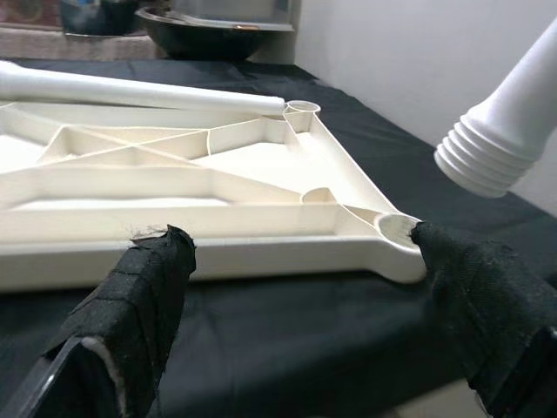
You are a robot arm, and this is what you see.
Q: What's the 3D distance the point at 360,310 to the point at 376,117 in inches?
A: 22.4
Q: What depth would a depth sensor at the camera report for the point at 281,88 in inches?
A: 32.7
Q: Camera distance of the point at 360,310 in inches?
A: 9.8
Q: depth from camera for the point at 112,357
Report lengths in inches.
A: 2.4
Q: Do you think the point at 218,75 or the point at 112,53 is closer to the camera?
A: point at 218,75
Q: Order the point at 376,117 and the point at 172,18 by distance to the camera: which is closest?
A: point at 376,117
